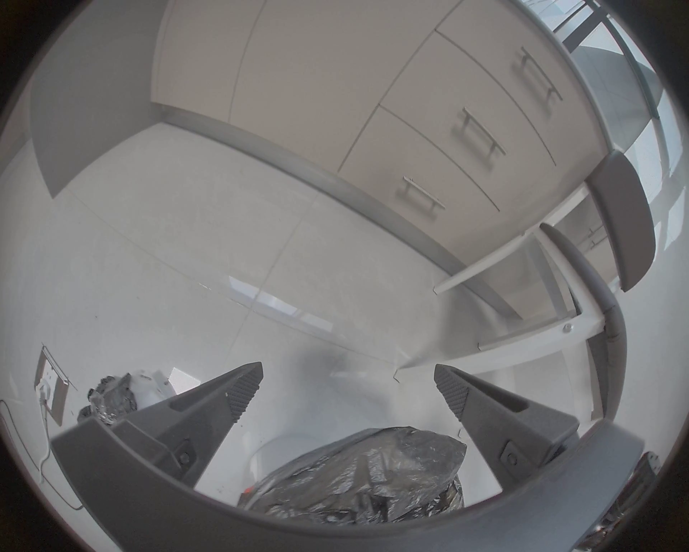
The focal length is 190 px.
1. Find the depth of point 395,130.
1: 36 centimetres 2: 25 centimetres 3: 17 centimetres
1
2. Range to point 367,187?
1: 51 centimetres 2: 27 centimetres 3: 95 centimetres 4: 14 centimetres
1
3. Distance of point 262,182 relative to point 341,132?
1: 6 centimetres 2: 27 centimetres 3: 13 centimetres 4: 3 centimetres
2
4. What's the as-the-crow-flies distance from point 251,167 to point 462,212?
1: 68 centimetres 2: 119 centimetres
1
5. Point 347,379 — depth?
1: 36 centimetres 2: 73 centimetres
1
